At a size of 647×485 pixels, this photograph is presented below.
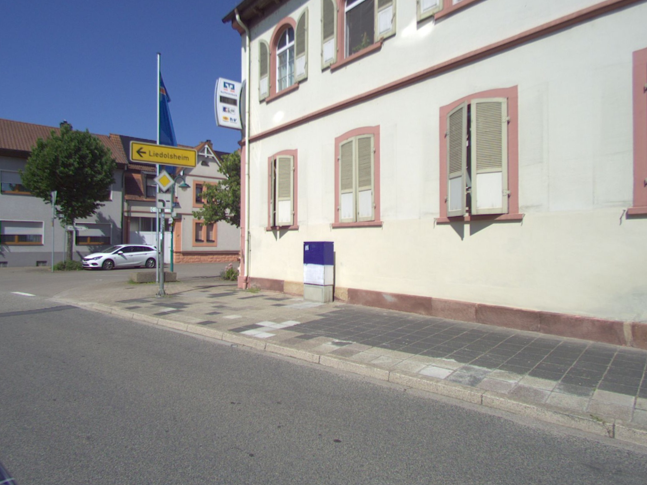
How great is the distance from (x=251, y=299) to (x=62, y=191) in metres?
18.4

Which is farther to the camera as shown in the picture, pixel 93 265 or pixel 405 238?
pixel 93 265

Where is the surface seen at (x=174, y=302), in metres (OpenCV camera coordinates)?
(-3.62, 1.42, 9.93)

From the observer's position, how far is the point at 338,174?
971 centimetres

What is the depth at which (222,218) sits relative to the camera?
17.3m

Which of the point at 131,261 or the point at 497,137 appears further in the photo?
the point at 131,261

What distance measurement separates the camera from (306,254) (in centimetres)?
1057

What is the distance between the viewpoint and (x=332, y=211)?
9856 mm

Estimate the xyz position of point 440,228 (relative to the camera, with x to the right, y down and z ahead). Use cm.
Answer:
(212, -25, 773)

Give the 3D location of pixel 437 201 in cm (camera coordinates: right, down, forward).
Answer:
(209, -73, 777)

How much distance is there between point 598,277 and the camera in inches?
232

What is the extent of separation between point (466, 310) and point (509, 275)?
961 millimetres

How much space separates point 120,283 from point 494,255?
1405 cm

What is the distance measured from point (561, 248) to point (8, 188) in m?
29.9

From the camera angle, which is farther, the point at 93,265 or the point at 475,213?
the point at 93,265

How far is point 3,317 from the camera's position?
8.63 metres

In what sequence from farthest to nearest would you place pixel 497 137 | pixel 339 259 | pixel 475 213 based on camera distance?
pixel 339 259
pixel 475 213
pixel 497 137

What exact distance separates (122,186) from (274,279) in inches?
864

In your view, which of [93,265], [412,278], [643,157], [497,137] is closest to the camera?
[643,157]

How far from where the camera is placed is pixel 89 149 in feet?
75.3

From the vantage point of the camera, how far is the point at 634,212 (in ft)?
18.4

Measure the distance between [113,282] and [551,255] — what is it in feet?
51.8

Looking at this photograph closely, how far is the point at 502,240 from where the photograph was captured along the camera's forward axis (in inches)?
271
